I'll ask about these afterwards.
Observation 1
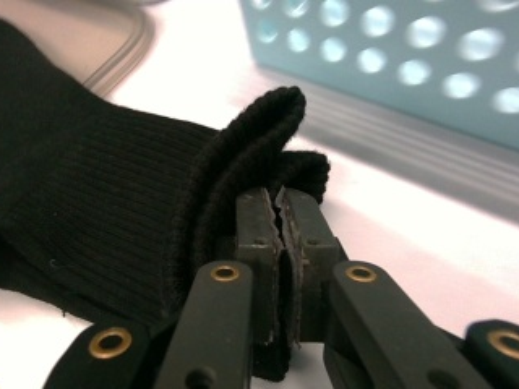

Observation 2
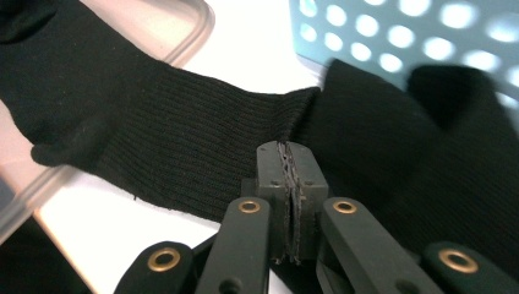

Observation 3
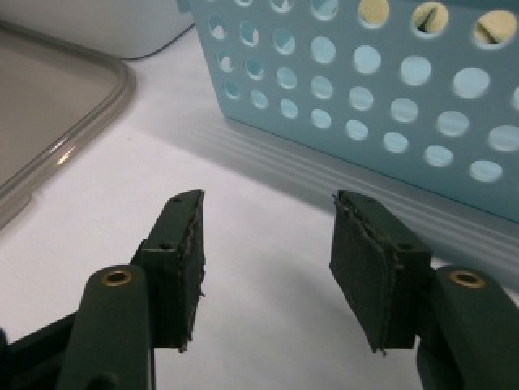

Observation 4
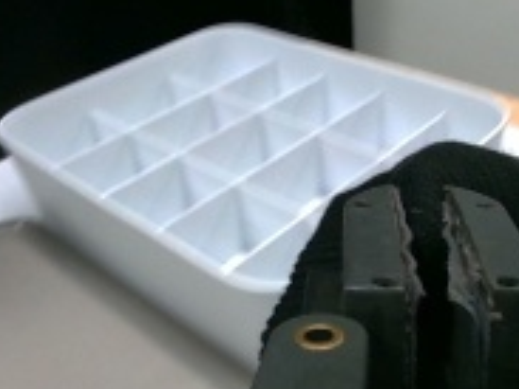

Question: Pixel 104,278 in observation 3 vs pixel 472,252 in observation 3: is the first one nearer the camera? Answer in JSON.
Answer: {"result": true}

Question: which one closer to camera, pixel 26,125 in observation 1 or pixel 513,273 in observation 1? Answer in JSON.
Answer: {"result": "pixel 513,273 in observation 1"}

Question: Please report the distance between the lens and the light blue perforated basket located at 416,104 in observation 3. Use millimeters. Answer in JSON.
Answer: {"result_mm": 115}

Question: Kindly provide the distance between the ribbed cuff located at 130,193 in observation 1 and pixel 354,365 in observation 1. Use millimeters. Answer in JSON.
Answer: {"result_mm": 77}

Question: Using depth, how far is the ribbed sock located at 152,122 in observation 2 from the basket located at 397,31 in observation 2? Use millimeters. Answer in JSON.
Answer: {"result_mm": 124}

